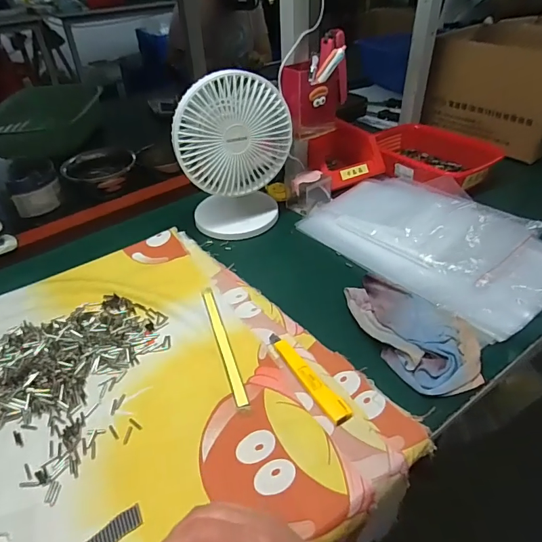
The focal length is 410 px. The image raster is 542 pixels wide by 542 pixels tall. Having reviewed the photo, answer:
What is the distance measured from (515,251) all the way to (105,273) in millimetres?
560

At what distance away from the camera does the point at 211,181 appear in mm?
588

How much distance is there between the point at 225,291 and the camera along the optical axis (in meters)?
0.549

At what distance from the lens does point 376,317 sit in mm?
493

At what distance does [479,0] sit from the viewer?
82.24 inches

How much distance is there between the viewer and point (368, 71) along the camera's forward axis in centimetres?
122.7

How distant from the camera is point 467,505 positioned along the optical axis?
958 millimetres

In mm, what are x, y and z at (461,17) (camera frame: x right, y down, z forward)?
(1016, -1352, 2215)

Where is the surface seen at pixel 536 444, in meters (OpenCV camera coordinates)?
(1.258, 0.822, 1.968)

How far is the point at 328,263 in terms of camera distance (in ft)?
2.258

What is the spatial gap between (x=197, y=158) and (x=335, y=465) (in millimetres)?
413

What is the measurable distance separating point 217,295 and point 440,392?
285mm

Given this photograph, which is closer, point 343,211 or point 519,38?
point 343,211

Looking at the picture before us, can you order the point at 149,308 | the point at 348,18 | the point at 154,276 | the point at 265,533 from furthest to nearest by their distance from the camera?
1. the point at 348,18
2. the point at 154,276
3. the point at 149,308
4. the point at 265,533

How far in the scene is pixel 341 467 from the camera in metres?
0.362

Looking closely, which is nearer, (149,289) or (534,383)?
(149,289)

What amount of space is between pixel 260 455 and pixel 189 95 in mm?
425

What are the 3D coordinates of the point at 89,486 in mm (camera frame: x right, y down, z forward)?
(-160, 190, 366)

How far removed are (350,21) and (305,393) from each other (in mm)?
2013

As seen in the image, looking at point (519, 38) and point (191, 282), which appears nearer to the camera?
point (191, 282)

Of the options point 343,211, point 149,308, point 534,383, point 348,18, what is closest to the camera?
point 149,308

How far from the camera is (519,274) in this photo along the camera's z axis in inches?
20.65

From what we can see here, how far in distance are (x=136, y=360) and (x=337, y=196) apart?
0.415 metres
